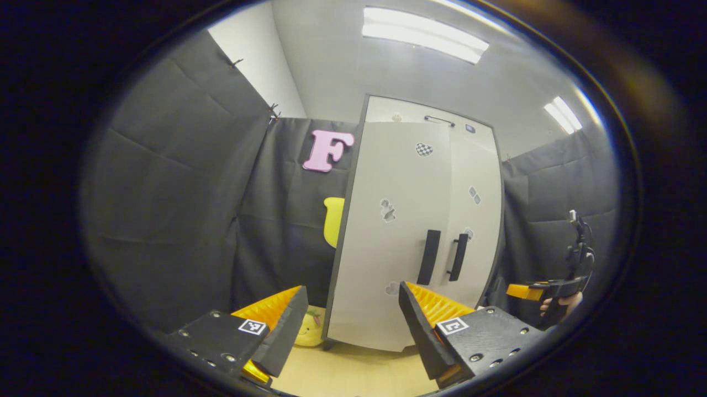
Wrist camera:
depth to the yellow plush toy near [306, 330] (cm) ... 51.6
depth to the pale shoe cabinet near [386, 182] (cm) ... 47.4
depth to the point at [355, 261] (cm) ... 45.1
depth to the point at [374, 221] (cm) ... 46.2
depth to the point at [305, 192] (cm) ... 100.7
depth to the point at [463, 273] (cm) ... 43.4
